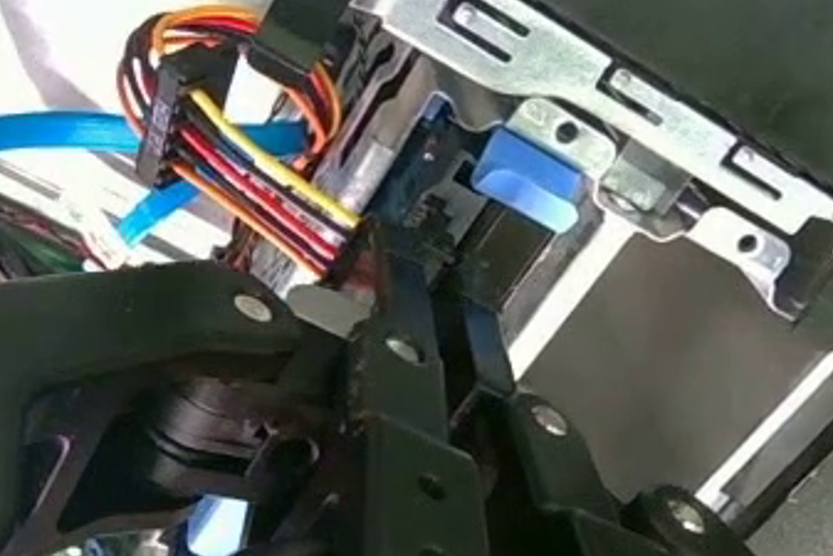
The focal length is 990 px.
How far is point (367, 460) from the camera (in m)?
0.091
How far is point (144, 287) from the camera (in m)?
0.104
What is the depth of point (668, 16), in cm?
12.6
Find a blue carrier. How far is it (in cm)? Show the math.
Location: (522, 179)
Edge pixels: (481, 154), (577, 205)
Span in pixels = √((577 − 481)² + (205 − 154)²) = 109 px
Physical span ≈ 1.7 cm
Depth = focal length × physical span / span in pixels = 990 × 1.7 / 109 = 15.4 cm
